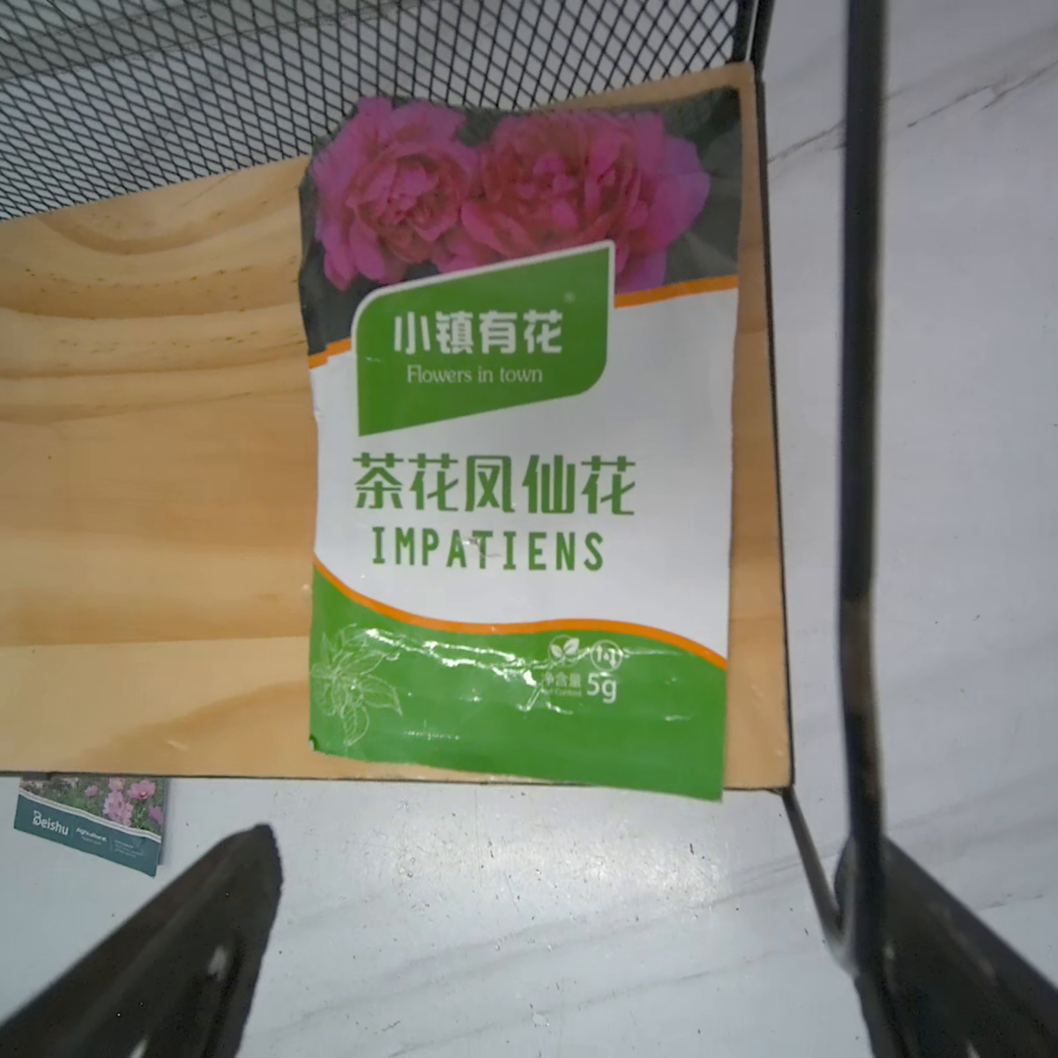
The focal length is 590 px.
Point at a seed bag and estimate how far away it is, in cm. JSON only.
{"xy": [522, 248], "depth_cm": 13.6}
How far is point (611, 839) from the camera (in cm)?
31.4
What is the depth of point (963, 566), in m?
0.278
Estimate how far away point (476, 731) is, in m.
0.145
